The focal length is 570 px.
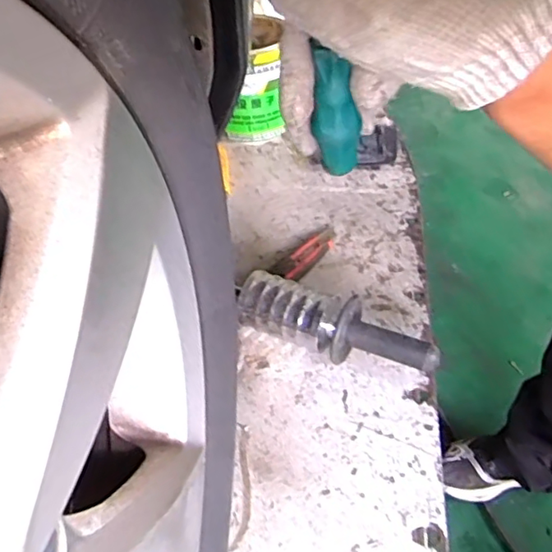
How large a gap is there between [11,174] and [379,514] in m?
0.446

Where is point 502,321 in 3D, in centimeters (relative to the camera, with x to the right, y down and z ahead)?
(53.9, 10.9, 135.6)

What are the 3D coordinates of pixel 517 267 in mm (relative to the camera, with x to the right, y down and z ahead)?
(625, -22, 1472)

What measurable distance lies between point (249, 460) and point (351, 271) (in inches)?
11.24

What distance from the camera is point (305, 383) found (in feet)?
2.005

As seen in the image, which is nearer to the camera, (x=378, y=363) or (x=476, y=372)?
(x=378, y=363)

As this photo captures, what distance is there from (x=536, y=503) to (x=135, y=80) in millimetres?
1101

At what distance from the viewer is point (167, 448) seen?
0.332 meters

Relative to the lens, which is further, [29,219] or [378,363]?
[378,363]

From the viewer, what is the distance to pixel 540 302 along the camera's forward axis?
4.547ft

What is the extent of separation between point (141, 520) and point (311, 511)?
0.920 ft

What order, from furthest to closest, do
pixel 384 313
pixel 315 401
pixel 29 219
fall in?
pixel 384 313
pixel 315 401
pixel 29 219

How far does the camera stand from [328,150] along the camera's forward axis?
1.056ft

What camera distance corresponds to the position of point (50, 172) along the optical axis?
0.610 feet

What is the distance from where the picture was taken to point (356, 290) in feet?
2.320

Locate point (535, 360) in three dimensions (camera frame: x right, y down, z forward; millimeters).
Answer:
(570, 185, 1252)

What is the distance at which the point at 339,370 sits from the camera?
62.0 cm

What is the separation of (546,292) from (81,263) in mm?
1416

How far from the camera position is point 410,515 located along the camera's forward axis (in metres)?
0.509

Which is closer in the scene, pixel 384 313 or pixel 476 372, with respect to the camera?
pixel 384 313

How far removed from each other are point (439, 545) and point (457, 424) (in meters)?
0.666

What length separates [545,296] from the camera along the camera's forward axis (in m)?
1.397

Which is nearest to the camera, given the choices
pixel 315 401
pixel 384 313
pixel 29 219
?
pixel 29 219
